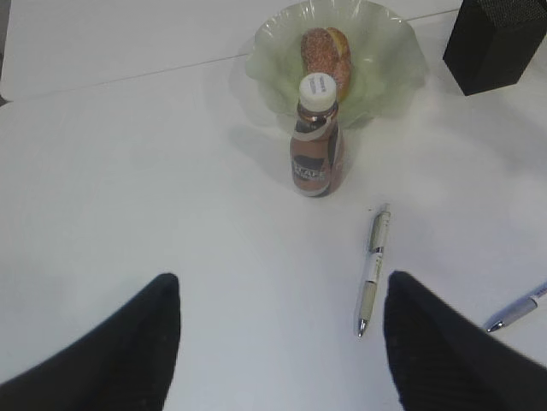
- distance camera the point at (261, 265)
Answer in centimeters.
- 45.6 cm
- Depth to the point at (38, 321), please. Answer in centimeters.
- 45.0 cm
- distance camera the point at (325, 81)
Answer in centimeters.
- 36.0 cm
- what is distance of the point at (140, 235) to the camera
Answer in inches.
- 19.1 in
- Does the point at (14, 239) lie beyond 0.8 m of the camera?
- No
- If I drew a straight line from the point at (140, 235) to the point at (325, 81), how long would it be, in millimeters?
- 276 mm
